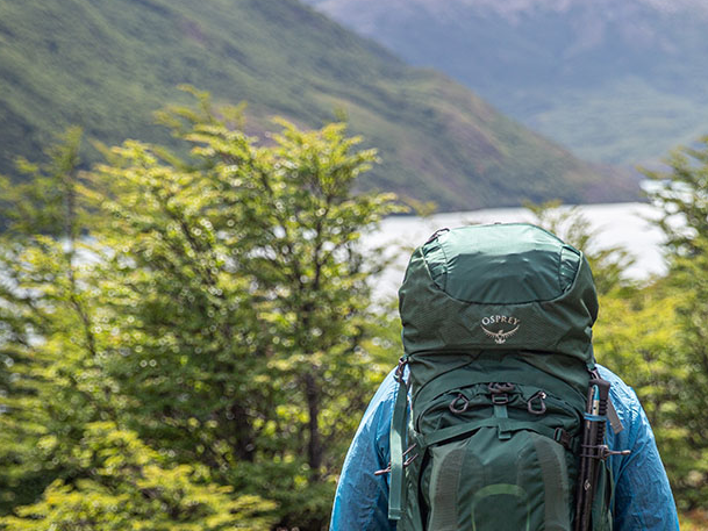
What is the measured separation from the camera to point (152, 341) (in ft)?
34.8

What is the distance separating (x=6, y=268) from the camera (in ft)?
76.2

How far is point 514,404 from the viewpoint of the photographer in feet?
6.27

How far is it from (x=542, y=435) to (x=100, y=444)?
9.43m

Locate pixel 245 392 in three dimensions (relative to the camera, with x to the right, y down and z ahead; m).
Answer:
(-1.40, 1.68, 10.46)

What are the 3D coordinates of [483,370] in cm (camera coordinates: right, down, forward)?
(33, 27, 197)

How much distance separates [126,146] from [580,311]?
10859 mm

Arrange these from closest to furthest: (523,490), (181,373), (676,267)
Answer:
(523,490) → (181,373) → (676,267)

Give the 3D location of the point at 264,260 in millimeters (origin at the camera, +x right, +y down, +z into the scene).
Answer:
(-1198, -40, 11050)

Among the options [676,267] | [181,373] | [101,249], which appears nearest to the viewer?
[181,373]

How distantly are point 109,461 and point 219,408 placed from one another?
169 centimetres

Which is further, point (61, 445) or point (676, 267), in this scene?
point (676, 267)

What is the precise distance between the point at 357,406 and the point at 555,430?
993 centimetres

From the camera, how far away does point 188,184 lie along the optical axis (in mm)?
11526

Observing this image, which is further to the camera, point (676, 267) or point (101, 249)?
point (676, 267)

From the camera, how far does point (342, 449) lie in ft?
37.4

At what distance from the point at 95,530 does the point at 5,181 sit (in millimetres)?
17368

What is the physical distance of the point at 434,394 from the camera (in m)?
1.97

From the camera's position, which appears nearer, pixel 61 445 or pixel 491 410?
pixel 491 410

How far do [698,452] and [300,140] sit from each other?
28.2 ft

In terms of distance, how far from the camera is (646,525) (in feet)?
6.53

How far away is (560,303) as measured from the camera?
1941mm

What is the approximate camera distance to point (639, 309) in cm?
1658
